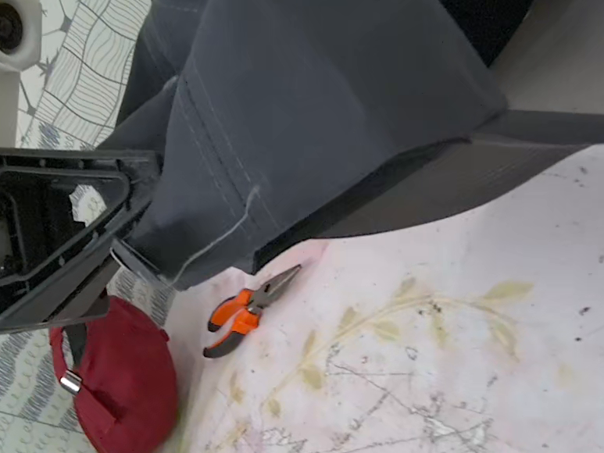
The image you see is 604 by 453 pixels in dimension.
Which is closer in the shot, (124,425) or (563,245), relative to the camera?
(563,245)

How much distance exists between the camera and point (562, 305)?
0.288 metres

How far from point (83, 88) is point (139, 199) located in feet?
1.853

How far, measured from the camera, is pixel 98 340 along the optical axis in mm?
496

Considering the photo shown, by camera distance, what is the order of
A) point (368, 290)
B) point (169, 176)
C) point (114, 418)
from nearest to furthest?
point (169, 176)
point (368, 290)
point (114, 418)

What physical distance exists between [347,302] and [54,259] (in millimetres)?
277

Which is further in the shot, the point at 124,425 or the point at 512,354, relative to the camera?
the point at 124,425

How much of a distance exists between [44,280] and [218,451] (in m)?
0.356

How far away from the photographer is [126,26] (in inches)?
27.15

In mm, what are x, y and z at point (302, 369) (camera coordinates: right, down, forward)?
(-2, 110, 431)

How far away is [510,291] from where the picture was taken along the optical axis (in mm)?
314

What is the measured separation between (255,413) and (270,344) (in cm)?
5.9

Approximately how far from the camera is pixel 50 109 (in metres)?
0.644

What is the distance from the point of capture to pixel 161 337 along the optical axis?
0.569 meters

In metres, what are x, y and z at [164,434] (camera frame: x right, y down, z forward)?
(-0.152, 0.212, 0.547)

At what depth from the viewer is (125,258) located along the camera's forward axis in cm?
18.0

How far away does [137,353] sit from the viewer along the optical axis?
0.517 m

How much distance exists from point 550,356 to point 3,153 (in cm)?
26.8

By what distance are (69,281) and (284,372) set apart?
0.297m

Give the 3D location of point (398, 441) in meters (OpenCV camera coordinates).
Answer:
(0.057, 0.124, 0.333)

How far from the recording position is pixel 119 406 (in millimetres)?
490

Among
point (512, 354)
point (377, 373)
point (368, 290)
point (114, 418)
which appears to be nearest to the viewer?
point (512, 354)
